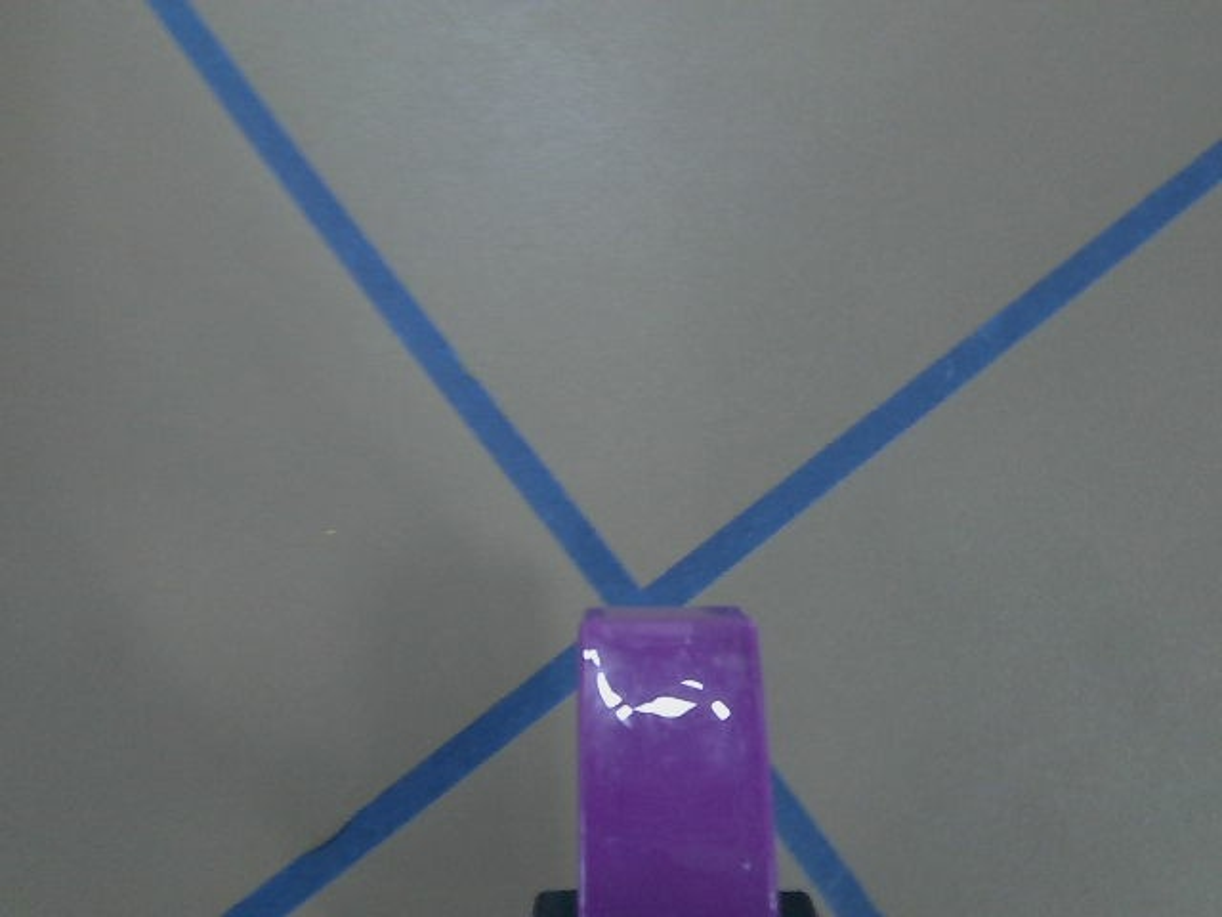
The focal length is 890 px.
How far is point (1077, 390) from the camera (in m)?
0.245
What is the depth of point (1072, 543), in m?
0.239
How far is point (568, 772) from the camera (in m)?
0.229
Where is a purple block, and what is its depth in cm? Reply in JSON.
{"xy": [673, 740], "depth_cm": 14.4}
